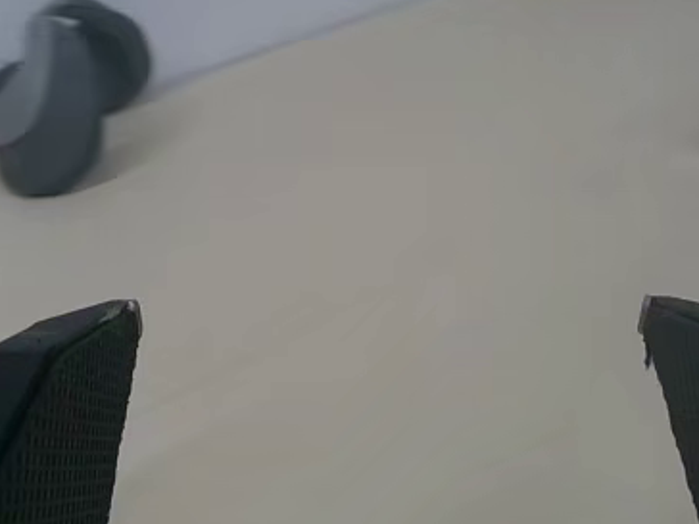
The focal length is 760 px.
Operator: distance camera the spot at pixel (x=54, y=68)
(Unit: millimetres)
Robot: 443
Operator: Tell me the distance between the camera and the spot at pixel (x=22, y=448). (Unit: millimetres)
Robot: 65
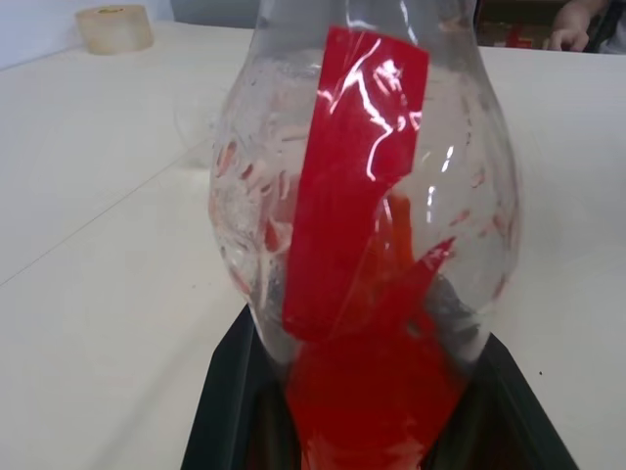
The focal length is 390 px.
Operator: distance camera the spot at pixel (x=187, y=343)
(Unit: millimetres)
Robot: 185
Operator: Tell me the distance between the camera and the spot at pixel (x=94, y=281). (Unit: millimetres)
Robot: 218
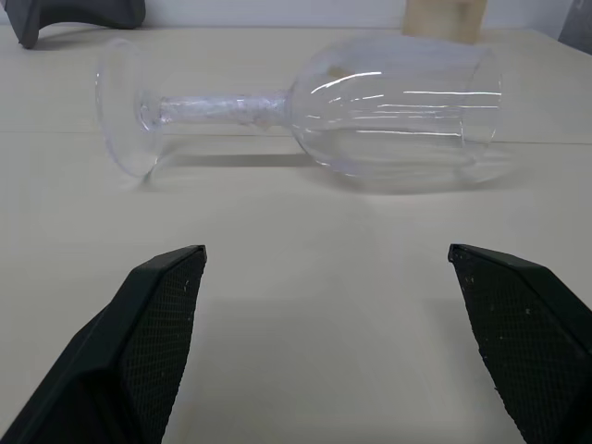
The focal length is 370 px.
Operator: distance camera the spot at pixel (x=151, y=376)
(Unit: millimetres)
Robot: 66
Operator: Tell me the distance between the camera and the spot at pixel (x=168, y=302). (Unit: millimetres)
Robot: 74
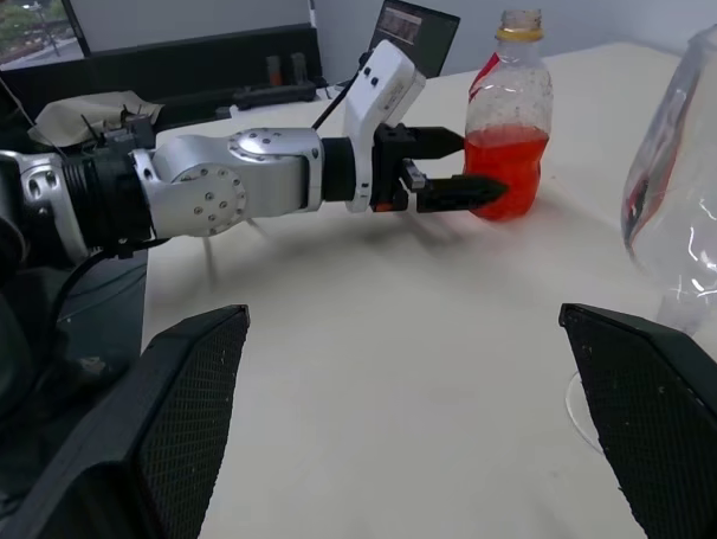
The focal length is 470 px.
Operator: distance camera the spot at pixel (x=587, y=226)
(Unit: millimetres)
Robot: 387
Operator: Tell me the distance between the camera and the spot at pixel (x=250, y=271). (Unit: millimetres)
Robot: 377
